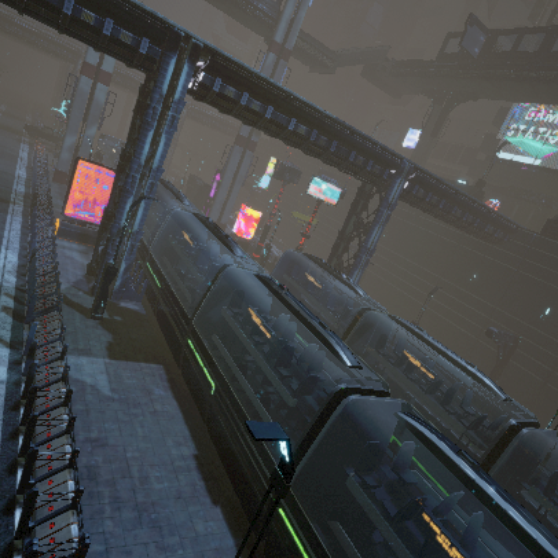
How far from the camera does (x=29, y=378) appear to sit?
12.8m

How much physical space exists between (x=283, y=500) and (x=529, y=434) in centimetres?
807

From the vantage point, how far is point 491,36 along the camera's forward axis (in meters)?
39.7

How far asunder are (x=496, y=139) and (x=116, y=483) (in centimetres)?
5107

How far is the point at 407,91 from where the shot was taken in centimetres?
5424

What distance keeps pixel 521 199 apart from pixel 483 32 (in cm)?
1668

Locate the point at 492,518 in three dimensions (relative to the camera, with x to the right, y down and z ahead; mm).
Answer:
(6427, 7213, 12288)

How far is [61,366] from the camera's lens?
1392 centimetres

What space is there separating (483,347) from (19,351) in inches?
1180

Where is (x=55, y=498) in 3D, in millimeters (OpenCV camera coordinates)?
(-4793, 4774, 9589)

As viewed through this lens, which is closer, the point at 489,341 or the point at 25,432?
the point at 25,432

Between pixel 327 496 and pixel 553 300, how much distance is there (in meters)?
25.9

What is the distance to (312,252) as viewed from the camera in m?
54.7

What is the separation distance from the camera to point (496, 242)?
3272 cm

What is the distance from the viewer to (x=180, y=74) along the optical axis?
63.5 ft

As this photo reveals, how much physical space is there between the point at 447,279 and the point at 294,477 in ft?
102

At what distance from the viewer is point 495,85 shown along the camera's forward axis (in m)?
40.0

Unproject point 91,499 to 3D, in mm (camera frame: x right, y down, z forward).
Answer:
(-4455, 5319, 10555)

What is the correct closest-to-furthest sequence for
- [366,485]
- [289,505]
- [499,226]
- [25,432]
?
[366,485] → [289,505] → [25,432] → [499,226]

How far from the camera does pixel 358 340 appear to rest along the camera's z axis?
65.1 ft

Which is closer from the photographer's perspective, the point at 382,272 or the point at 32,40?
the point at 382,272

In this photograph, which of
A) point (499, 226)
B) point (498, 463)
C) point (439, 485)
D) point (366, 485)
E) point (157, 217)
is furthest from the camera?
point (499, 226)
